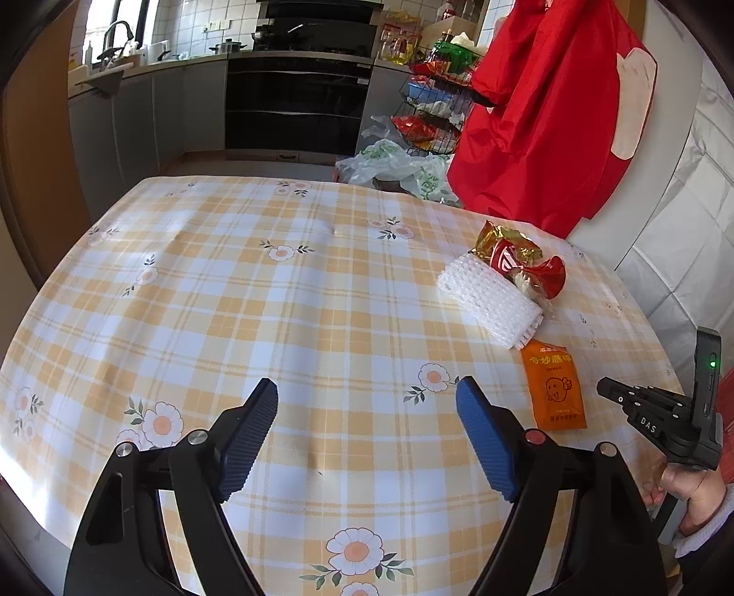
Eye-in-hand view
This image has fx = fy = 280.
In this image, the depth of pixel (x=130, y=300) is roughly 226 millimeters.
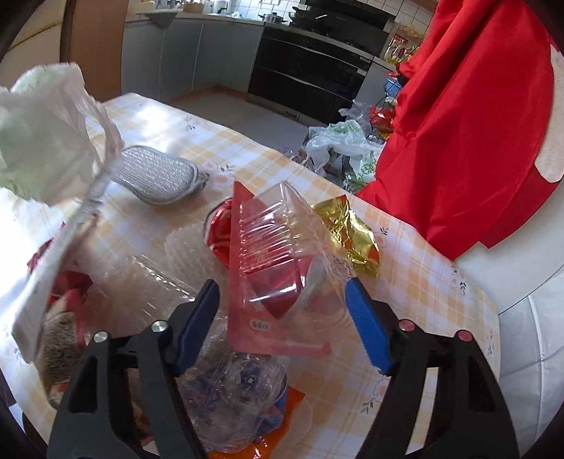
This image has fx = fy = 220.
In this image, the depth of pixel (x=190, y=286) is roughly 179 millimeters.
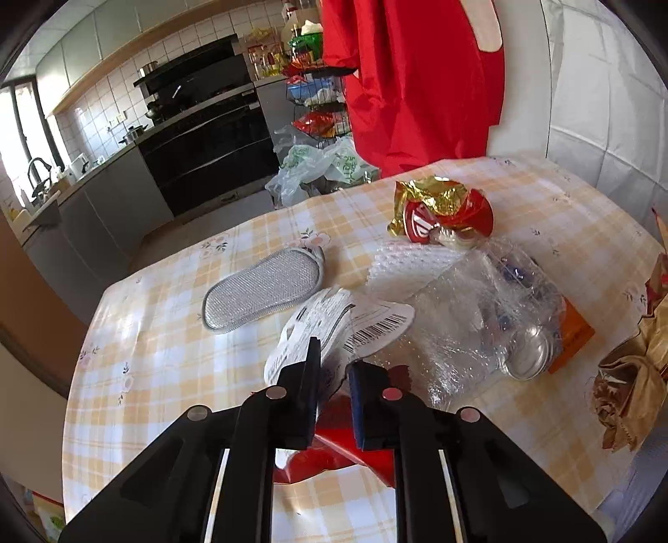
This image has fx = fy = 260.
In this image, the depth of pixel (x=377, y=151) is roughly 631 millimeters.
